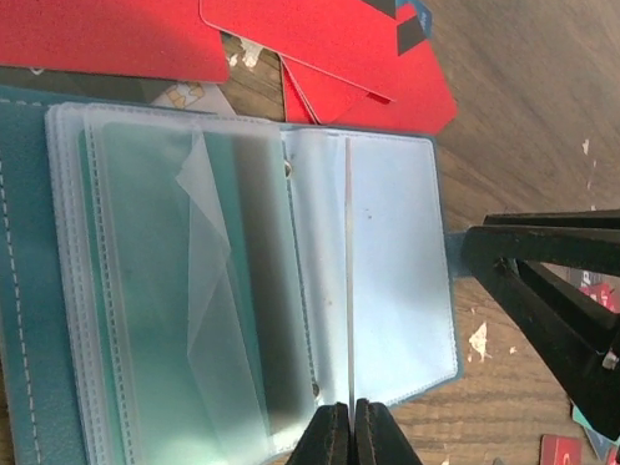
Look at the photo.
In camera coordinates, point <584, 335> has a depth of 16 centimetres.
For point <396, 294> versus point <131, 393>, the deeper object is point <396, 294>.
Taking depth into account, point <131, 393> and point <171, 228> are 4 centimetres apart.
